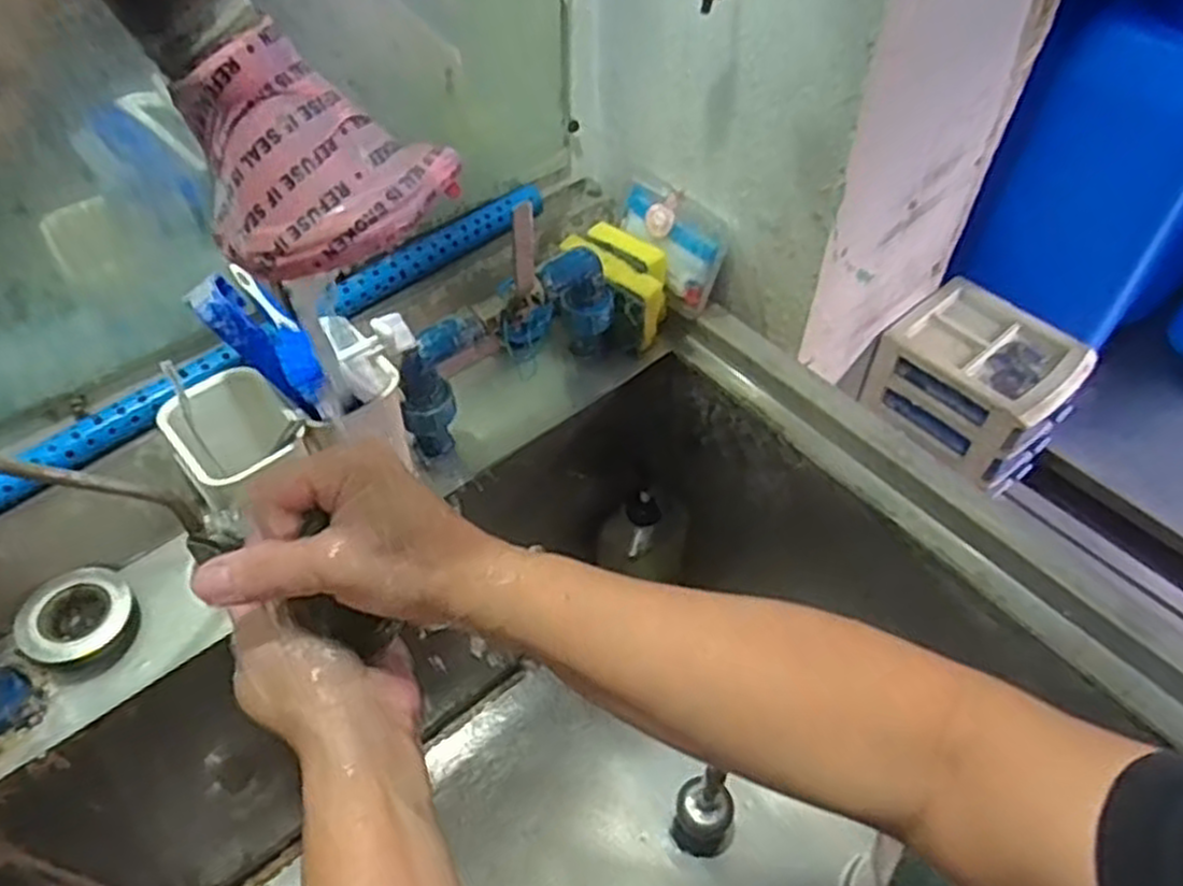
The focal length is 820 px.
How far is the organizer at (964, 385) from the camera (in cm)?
85.6
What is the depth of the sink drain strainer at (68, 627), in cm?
55.8
